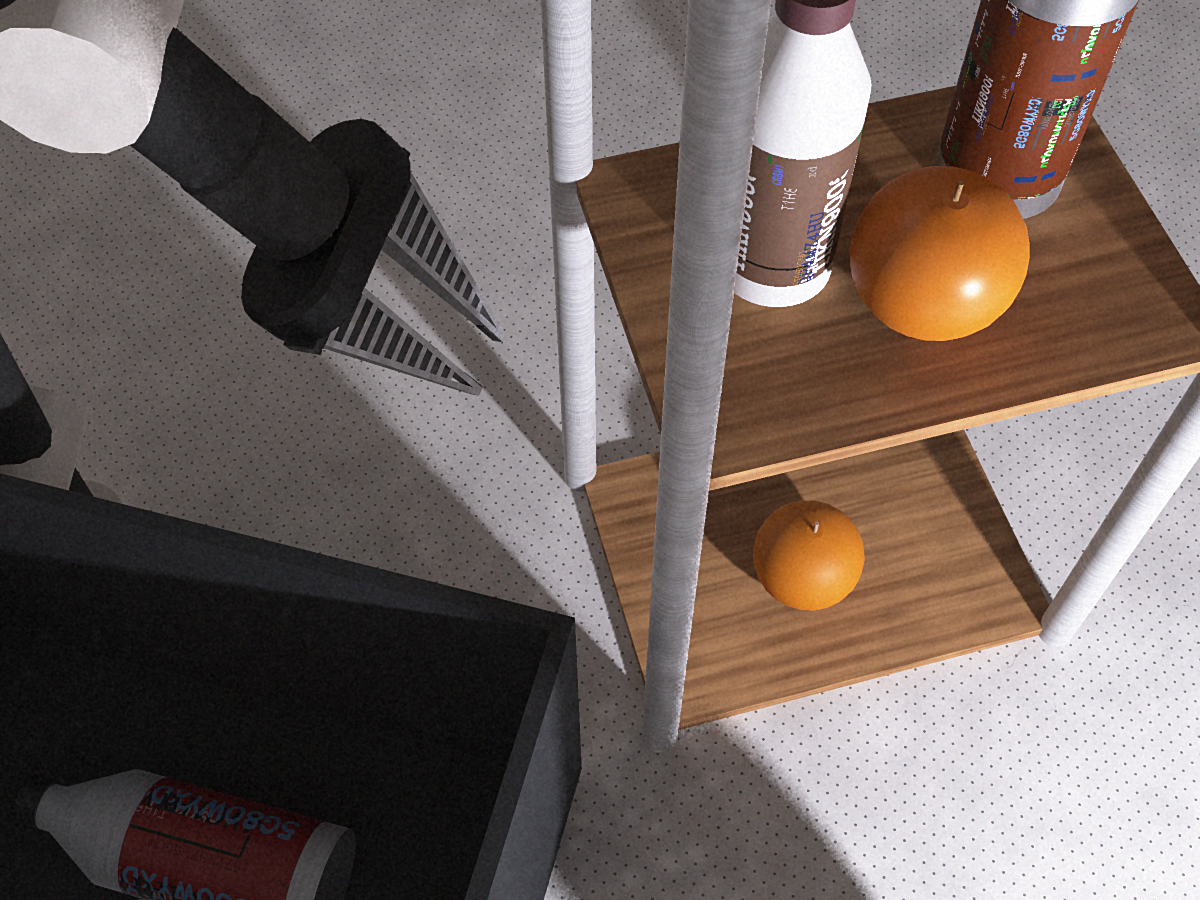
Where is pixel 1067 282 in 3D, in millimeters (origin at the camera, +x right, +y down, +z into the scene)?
(219, -79, 651)

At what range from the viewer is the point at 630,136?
3.674 ft

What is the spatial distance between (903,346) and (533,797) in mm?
273

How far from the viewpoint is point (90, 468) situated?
0.959m

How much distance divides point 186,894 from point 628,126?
2.207 ft

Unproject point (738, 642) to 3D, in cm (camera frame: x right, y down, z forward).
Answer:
(8.8, 12.2, 87.9)

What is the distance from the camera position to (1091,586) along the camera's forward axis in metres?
0.814

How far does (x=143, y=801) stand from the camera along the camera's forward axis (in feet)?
2.521

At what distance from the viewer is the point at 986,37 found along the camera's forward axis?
23.64 inches

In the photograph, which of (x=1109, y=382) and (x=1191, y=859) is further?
(x=1191, y=859)

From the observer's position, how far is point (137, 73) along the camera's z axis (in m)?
0.481

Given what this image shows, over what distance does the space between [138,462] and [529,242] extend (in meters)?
0.330

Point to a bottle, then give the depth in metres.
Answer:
(187, 840), 0.755 metres

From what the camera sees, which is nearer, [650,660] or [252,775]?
[650,660]

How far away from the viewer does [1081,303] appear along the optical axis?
2.114 feet

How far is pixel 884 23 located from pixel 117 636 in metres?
0.796

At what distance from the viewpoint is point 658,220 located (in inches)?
26.44

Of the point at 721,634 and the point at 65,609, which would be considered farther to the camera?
the point at 721,634
